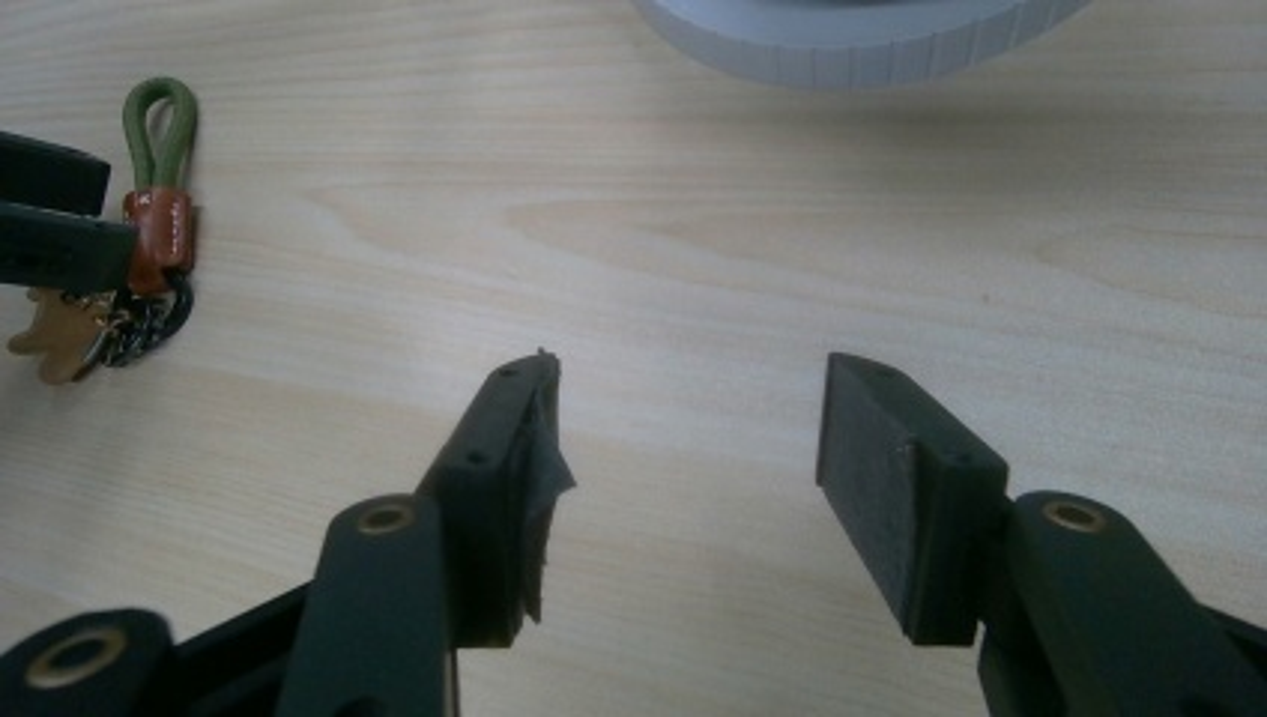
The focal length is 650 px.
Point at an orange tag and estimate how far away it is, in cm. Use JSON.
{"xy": [156, 207], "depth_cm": 23.9}
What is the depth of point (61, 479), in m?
0.247
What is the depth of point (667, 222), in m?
0.186
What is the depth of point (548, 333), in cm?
19.0
